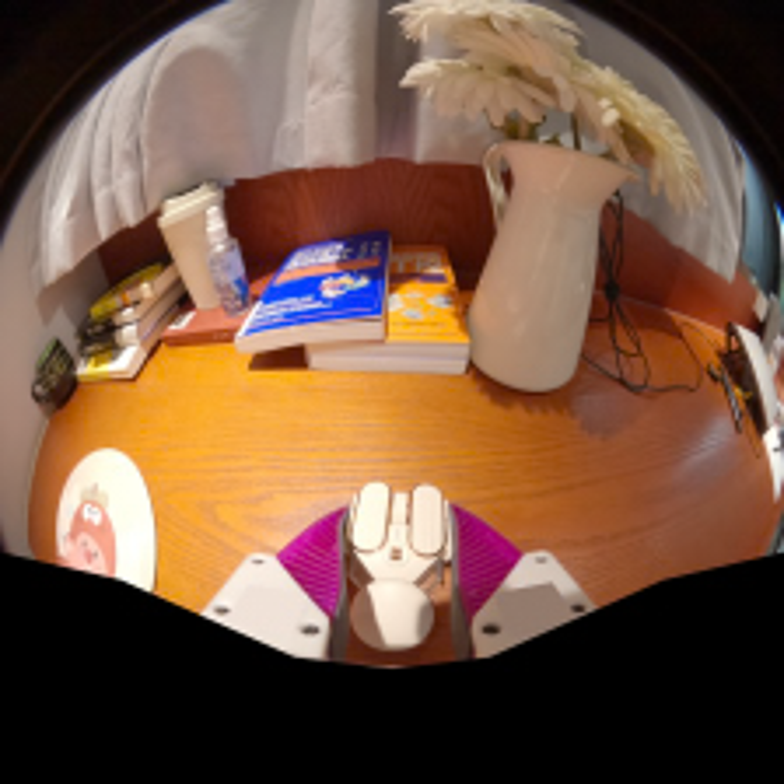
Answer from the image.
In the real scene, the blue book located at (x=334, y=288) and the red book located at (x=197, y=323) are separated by 19.1 centimetres, point to point.
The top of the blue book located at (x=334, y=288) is 6.3 centimetres above the tabletop.
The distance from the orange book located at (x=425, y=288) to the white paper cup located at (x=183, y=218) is 29.0 centimetres.
